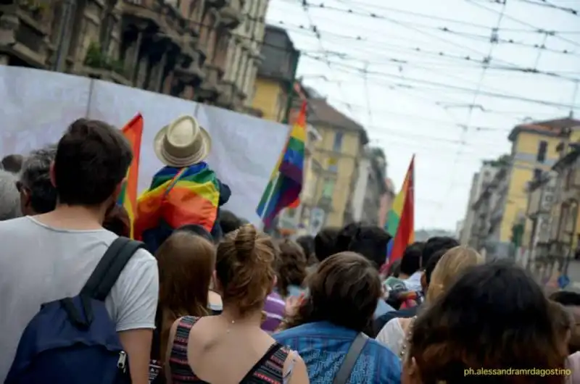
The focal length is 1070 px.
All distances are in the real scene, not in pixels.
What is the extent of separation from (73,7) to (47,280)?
20.7 meters

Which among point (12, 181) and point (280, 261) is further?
point (280, 261)

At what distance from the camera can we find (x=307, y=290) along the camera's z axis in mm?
4871

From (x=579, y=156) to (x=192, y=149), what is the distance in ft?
181

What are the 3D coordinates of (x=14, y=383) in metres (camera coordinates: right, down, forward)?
(-0.78, 0.54, 3.02)

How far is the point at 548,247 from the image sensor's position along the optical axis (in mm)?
66688

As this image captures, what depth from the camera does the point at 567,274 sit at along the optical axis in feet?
167

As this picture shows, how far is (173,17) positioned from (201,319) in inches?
1088

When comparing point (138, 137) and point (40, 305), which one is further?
point (138, 137)

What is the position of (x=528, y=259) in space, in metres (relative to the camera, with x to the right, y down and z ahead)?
(16.78, 4.71, 75.06)

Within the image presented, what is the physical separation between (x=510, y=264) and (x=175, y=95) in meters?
33.6

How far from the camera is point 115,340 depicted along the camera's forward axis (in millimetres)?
3119

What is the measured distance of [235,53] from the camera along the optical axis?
43.9 m

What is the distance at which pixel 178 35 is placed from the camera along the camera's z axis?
1252 inches

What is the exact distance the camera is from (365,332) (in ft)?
17.0

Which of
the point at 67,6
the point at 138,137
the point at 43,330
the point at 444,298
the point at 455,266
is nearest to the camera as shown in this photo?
the point at 444,298

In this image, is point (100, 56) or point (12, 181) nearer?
point (12, 181)

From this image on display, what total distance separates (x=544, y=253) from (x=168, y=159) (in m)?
64.0

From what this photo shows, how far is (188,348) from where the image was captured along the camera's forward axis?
3982 mm

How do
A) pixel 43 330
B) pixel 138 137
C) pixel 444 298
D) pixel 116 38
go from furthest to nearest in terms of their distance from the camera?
pixel 116 38 → pixel 138 137 → pixel 43 330 → pixel 444 298

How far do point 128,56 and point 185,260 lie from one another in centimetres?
2509

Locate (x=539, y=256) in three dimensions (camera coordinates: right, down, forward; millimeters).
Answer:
(16373, 4254, 70062)

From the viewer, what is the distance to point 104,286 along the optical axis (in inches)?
126
